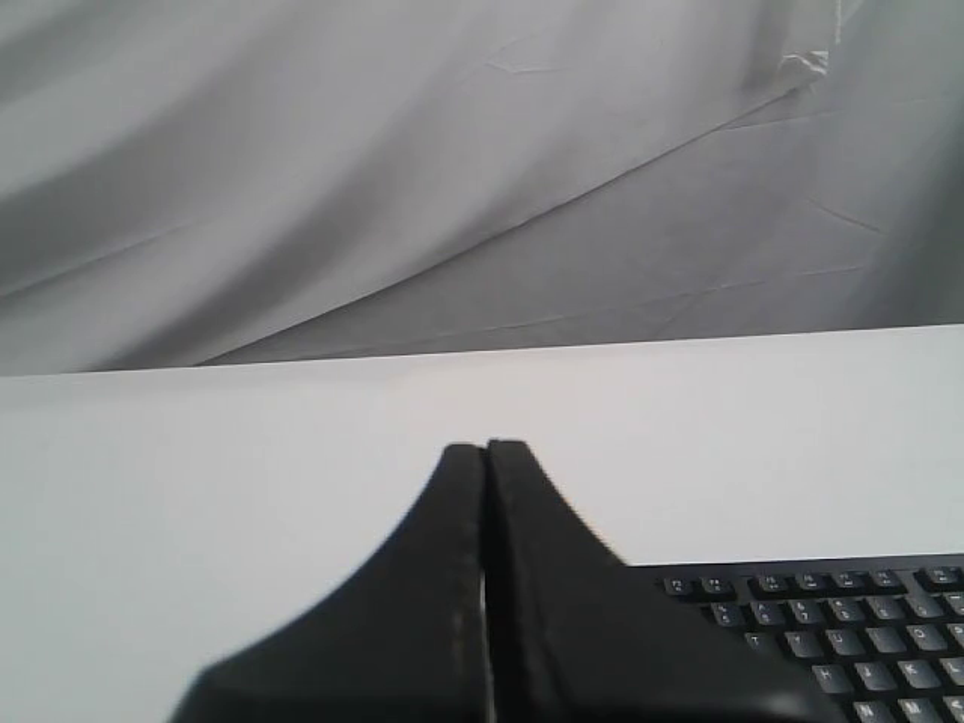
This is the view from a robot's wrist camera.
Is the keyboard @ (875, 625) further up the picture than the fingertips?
No.
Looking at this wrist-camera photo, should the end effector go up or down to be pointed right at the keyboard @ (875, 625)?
Down, as the camera sees it.
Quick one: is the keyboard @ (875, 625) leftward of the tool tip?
No
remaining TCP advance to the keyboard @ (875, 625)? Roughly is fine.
8 cm from the fingertips.
